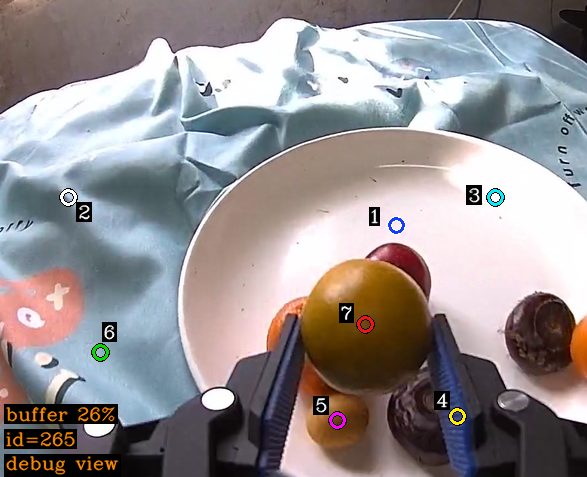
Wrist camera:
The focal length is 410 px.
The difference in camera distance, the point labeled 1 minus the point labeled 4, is 18 centimetres.
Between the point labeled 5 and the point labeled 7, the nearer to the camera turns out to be the point labeled 7.
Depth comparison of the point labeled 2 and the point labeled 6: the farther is the point labeled 2.
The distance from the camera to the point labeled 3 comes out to 26 centimetres.
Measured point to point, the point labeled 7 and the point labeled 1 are 16 centimetres apart.
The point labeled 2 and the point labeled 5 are 23 centimetres apart.
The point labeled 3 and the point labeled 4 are 22 centimetres apart.
